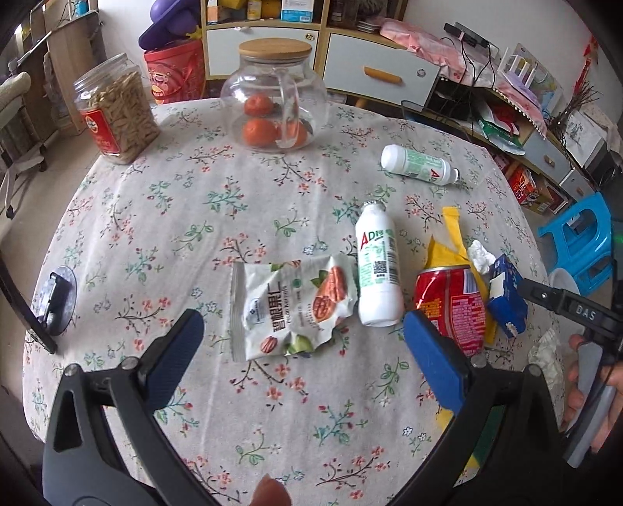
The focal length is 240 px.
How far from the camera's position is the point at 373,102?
2.366 feet

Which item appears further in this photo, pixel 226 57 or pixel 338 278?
pixel 226 57

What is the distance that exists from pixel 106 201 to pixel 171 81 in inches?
29.46

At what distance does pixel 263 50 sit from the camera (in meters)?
0.185

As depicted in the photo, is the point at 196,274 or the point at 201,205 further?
the point at 201,205

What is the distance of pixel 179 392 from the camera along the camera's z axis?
14.1 centimetres

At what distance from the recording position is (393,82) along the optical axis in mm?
596

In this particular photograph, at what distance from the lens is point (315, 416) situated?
14.6 cm

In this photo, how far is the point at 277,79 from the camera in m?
0.197

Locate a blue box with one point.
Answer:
(506, 296)

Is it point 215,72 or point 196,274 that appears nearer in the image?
point 196,274

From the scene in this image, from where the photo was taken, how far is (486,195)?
0.999ft

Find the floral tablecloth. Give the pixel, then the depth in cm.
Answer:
[195, 202], 23.0 cm

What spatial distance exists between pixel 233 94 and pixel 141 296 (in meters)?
0.230

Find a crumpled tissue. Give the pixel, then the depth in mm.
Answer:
[481,255], 223 mm

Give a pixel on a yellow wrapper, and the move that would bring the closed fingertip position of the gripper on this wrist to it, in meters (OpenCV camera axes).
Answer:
[460,249], offset (0.175, -0.029, 0.094)

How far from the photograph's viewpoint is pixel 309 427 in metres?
0.141

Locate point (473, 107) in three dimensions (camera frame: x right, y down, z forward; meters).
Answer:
(0.754, -0.608, 0.725)

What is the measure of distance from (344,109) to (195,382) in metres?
0.413

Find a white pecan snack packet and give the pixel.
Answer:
(288,308)

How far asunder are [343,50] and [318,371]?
794 mm

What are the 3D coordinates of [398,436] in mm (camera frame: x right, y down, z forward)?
(80, 160, 141)

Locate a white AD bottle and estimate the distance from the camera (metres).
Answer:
(378, 269), 0.182 metres
